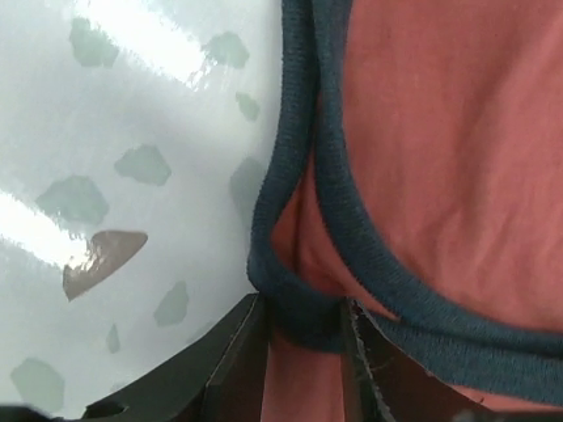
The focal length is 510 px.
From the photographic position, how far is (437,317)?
15.3 centimetres

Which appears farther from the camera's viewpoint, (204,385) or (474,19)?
(474,19)

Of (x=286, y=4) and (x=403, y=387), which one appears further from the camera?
(x=286, y=4)

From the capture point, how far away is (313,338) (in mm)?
150

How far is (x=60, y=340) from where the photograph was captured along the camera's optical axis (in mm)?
149

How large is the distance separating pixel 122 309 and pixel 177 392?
7.4 cm

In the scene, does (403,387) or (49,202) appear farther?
(49,202)

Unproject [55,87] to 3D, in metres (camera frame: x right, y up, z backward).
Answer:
(-0.058, 0.032, -0.138)

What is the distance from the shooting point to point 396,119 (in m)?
0.14

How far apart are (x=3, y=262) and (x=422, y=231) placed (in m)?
0.12

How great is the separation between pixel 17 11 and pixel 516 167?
0.14 metres

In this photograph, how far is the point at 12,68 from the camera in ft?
0.45

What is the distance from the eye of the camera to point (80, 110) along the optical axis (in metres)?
0.14

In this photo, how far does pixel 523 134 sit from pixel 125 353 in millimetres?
135

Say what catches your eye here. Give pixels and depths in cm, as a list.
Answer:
- navy trim strap (335, 205): 14.4 cm

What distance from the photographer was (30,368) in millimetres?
150

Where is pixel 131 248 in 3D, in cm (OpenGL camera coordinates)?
(-4.1, -1.0, -14.6)

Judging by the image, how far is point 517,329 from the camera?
15.6cm
